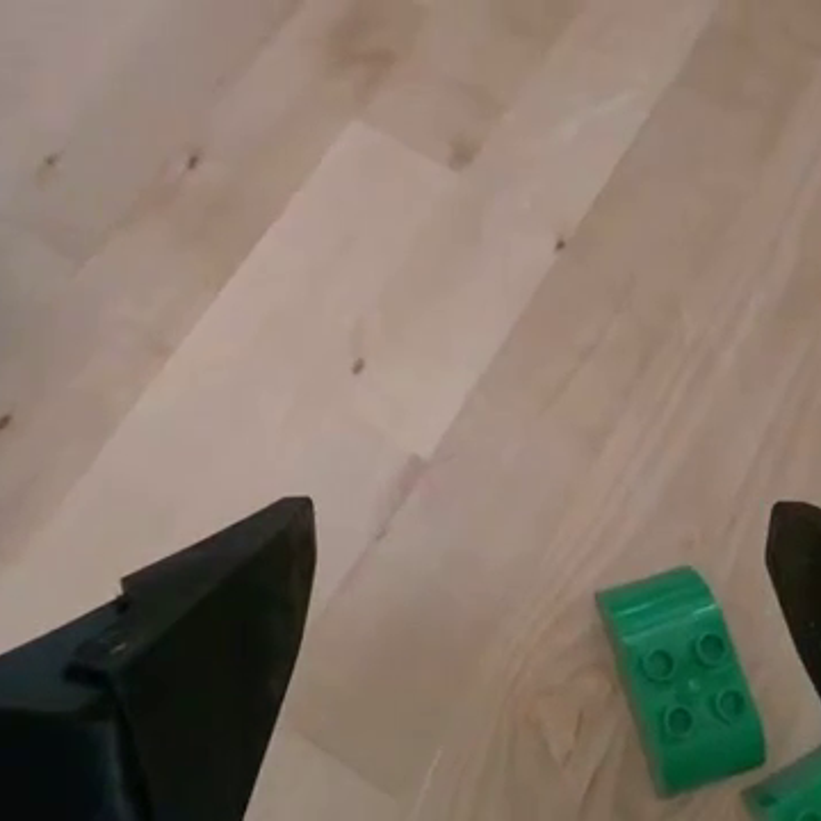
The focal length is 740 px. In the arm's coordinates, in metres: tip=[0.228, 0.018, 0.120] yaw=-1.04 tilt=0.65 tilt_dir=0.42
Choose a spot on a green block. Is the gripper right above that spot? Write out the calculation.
Green block: at (687, 692)
Going straight down, the gripper lands at: (473, 598)
Offset right in the image ≈ 0.060 m
Offset up in the image ≈ -0.027 m
Image right, in the arm's axes = (cos(yaw), sin(yaw)) = (cos(-1.04), sin(-1.04)) = (0.506, -0.862)
Image up, in the arm's axes = (-sin(yaw), cos(yaw)) = (0.862, 0.506)
Move = offset right × image right + offset up × image up = 0.060 × (0.506, -0.862) + (-0.027) × (0.862, 0.506) = (0.007, -0.065) m
Target = tip + move = (0.228, 0.018) + (0.007, -0.065) = (0.235, -0.047) m
Length of the move = √(0.007² + (-0.065)²) = 0.065 m
Lined up (within 0.02 m)? 0.065 ≥ 0.02, so no
